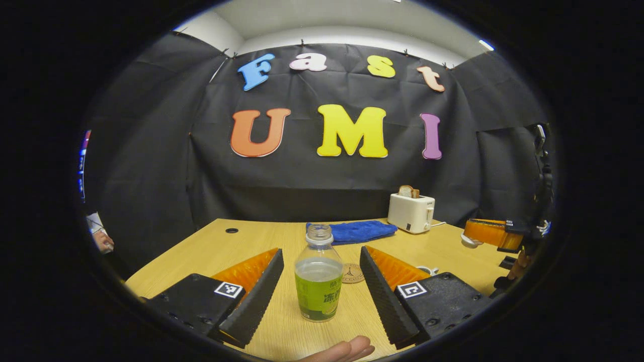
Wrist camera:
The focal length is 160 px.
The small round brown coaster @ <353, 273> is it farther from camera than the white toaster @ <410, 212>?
No.
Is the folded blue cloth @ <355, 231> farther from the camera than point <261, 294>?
Yes.
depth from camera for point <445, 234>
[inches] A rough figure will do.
Around 19in.
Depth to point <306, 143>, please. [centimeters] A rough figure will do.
Around 68cm.
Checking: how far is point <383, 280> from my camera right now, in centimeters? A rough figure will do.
Around 9cm.
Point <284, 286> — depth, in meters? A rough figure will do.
Around 0.25m.
